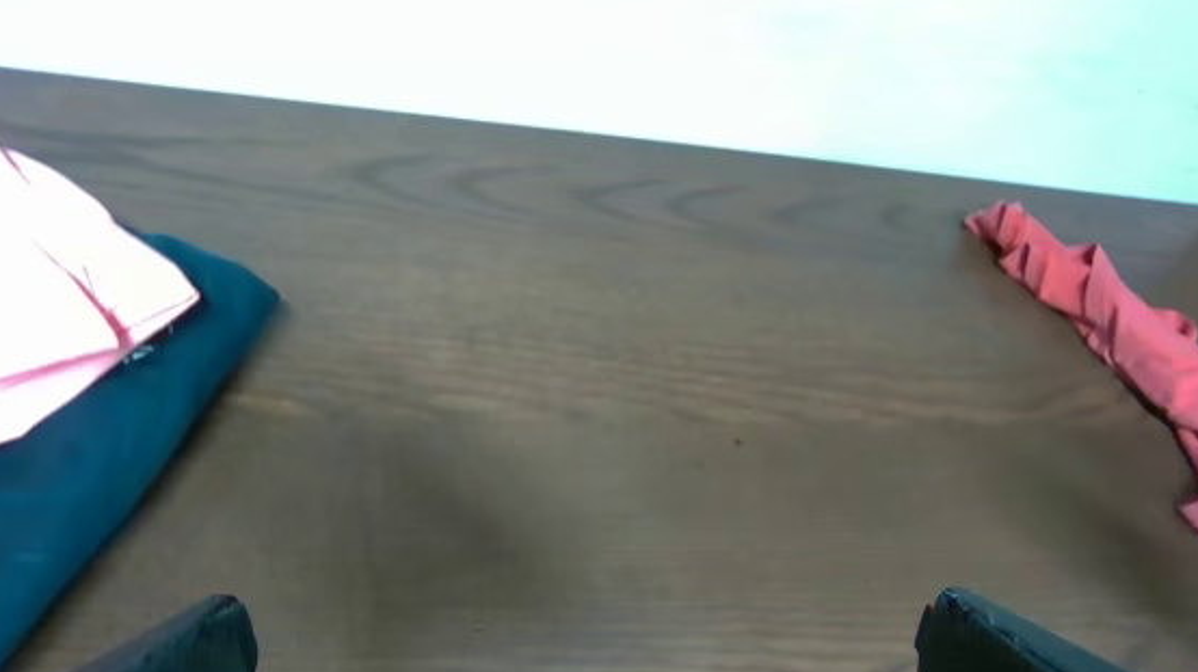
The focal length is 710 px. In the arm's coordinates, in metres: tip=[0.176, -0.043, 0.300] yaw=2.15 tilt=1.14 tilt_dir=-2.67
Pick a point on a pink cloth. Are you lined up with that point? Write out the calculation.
Pink cloth: pixel (33, 292)
Where the gripper would land, going straight down: below the picture
Offset right in the picture ~ -0.216 m
Offset up in the picture ~ 0.192 m
Picture right, in the arm's axes = (cos(yaw), sin(yaw)) = (cos(2.15), sin(2.15)) = (-0.547, 0.837)
Picture up, in the arm's axes = (-sin(yaw), cos(yaw)) = (-0.837, -0.547)
Move = offset right * picture right + offset up * picture up = -0.216 * (-0.547, 0.837) + 0.192 * (-0.837, -0.547) = (-0.043, -0.286) m
Goal = tip + move = (0.176, -0.043) + (-0.043, -0.286) = (0.133, -0.329) m
Length of the move = sqrt((-0.043)**2 + (-0.286)**2) = 0.289 m
Lined up (within 0.02 m)? 0.289 >= 0.02, so no
